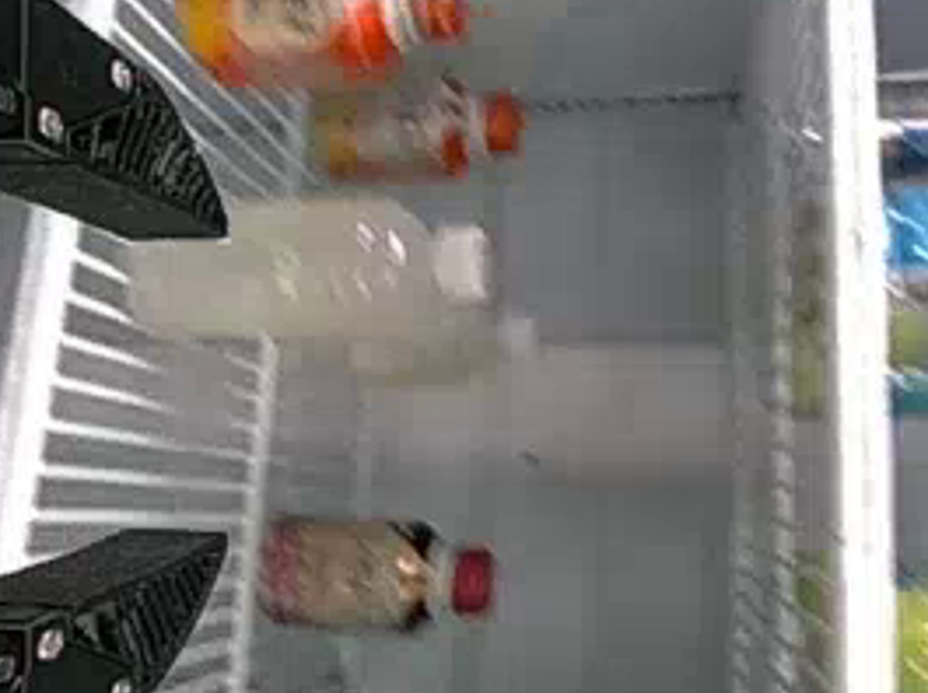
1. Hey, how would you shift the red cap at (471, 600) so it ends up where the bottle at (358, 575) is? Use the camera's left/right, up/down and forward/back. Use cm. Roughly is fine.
6 cm to the left, 1 cm up, 0 cm forward
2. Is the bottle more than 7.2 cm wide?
no
